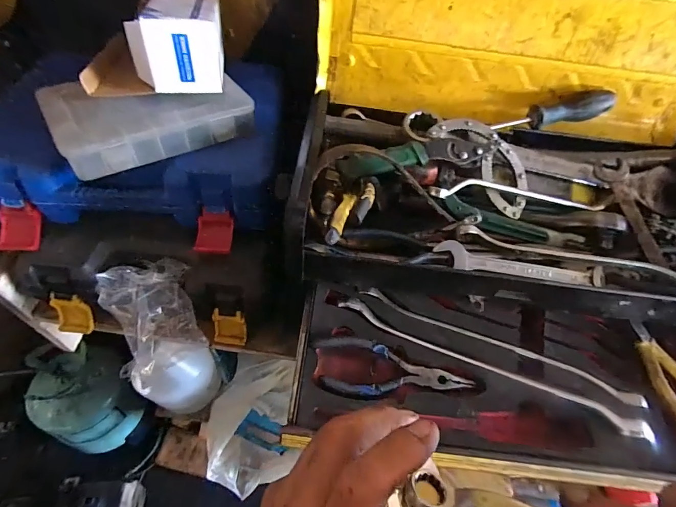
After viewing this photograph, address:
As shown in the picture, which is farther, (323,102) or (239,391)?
(239,391)

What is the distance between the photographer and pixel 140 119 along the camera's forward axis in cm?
39.1

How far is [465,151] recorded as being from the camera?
407 mm

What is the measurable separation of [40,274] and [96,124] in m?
0.192

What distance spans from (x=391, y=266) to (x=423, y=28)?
0.921 feet

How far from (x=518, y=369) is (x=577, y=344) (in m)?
0.074

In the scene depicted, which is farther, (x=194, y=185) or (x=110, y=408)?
(x=110, y=408)

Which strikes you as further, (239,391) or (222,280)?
(239,391)

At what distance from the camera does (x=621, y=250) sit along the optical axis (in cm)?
40.5

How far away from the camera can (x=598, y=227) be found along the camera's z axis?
15.88 inches

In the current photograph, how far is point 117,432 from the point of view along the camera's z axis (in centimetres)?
110.3

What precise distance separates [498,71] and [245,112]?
31.7 centimetres

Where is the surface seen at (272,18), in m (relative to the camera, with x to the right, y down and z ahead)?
(-0.093, -0.333, 0.532)

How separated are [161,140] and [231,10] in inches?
10.55

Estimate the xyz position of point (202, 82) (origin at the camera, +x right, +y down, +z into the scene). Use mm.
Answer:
(-146, -186, 405)

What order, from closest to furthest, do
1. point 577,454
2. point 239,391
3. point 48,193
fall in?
point 577,454, point 48,193, point 239,391

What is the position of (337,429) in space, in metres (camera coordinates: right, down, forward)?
(0.000, 0.093, 0.199)

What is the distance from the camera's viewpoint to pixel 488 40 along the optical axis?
44.1 cm

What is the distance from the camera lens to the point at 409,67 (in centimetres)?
47.1

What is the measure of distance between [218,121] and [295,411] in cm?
31.4

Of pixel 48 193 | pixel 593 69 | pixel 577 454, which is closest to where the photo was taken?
pixel 577 454

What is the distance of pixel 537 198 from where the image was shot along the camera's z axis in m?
0.419

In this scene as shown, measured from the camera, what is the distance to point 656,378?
371 mm
